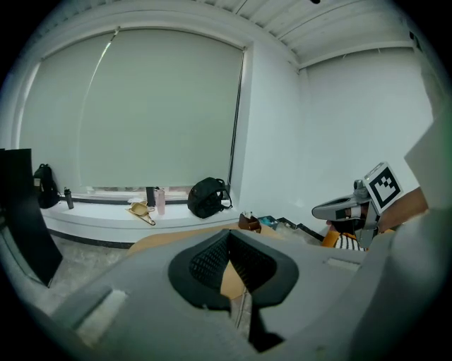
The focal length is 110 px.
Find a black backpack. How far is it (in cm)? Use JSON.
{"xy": [206, 194], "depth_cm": 89.8}
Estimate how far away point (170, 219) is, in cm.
86.8
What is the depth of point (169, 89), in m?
0.781
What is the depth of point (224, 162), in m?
1.228
